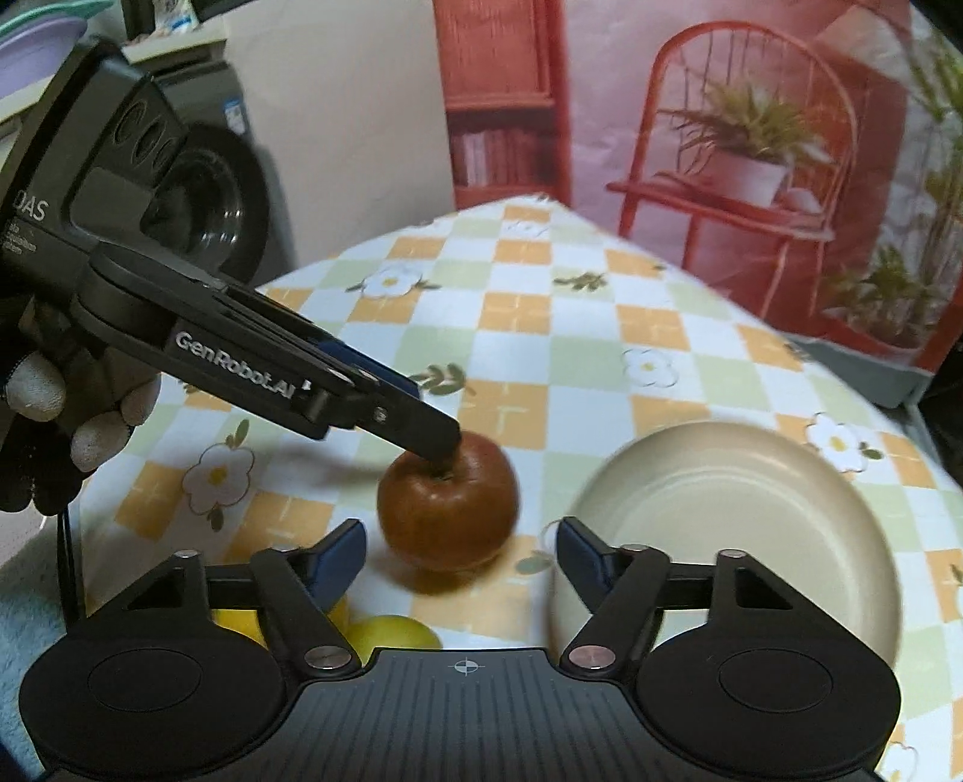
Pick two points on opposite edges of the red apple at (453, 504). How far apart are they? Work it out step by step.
Physical size ≈ 5.9 cm
Endpoints: (382, 529), (517, 483)
Size in the image = √((517 - 382)² + (529 - 483)²) = 143 px
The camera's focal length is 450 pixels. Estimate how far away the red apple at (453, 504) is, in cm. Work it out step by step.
Distance from the camera = focal length · physical size / size in the image = 450 · 5.9 / 143 = 18.6 cm
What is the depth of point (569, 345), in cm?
31.6
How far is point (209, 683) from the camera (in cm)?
4.6
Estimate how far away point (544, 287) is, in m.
0.372
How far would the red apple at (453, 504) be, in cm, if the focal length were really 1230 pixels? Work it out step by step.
Distance from the camera = focal length · physical size / size in the image = 1230 · 5.9 / 143 = 50.7 cm
